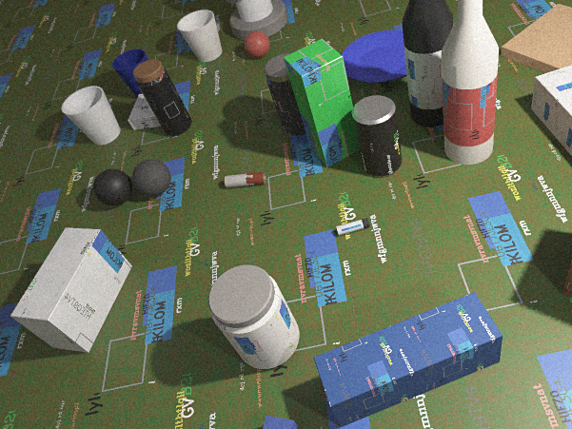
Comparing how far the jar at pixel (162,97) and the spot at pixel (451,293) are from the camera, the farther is the jar at pixel (162,97).
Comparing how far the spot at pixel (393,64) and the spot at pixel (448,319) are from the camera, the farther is the spot at pixel (393,64).
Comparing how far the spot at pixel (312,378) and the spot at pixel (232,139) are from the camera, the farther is the spot at pixel (232,139).
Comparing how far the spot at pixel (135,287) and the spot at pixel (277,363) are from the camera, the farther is the spot at pixel (135,287).
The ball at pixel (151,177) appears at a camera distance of 90.7 centimeters.
